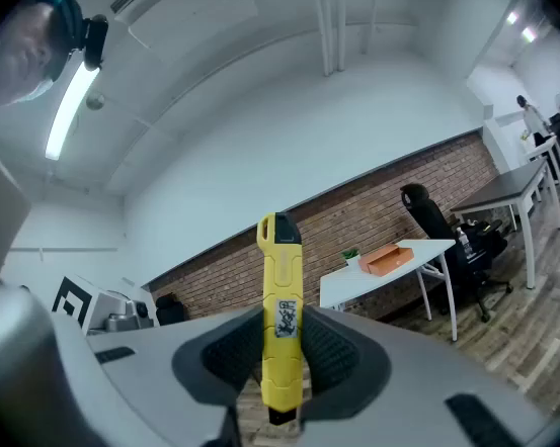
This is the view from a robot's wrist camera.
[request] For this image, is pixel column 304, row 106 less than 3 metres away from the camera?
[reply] Yes
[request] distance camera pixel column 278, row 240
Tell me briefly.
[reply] That's 0.10 metres.
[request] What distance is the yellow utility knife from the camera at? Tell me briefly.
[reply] The camera is 0.08 metres from the yellow utility knife.
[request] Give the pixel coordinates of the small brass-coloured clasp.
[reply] This photo doesn't show any small brass-coloured clasp.
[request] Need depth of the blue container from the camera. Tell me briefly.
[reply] The camera can't see the blue container from here.
